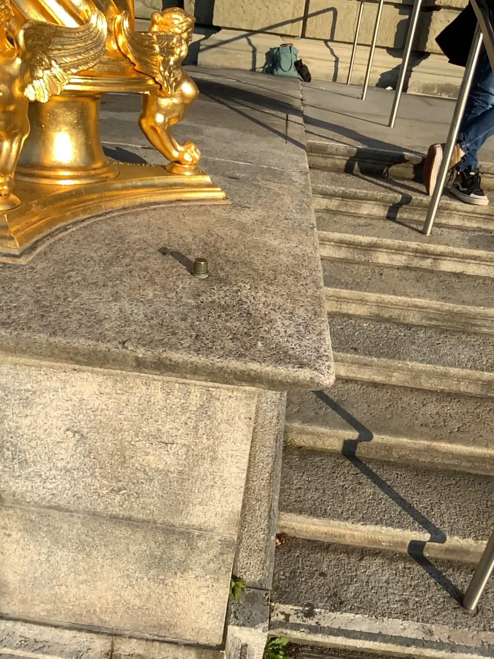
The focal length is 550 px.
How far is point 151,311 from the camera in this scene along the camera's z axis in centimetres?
100

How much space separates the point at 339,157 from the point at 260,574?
2200mm

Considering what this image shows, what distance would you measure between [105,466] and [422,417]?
1.33 m

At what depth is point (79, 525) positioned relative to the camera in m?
1.28

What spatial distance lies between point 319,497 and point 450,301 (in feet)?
3.68

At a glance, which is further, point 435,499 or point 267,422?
point 435,499

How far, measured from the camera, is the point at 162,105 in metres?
1.45

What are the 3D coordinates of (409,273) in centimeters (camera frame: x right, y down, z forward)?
(76, -23, 256)

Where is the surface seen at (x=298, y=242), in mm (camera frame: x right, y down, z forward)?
(136, -208, 1420)

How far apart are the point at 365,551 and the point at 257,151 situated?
1625 mm

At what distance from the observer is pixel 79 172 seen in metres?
1.42

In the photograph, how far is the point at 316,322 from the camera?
1.04 metres

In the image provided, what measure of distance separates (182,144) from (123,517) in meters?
1.11

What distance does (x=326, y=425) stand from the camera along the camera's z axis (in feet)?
6.71

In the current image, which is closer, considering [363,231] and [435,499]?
[435,499]

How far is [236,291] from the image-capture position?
112cm

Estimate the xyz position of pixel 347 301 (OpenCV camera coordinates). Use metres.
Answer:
(0.44, -0.09, 2.40)

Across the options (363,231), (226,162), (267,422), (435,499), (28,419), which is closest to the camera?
(28,419)

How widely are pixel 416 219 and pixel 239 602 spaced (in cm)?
204

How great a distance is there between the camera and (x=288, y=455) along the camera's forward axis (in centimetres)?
203

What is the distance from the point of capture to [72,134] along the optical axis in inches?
54.2

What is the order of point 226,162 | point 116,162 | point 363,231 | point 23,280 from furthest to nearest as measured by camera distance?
point 363,231 → point 226,162 → point 116,162 → point 23,280

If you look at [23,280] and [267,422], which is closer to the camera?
[23,280]
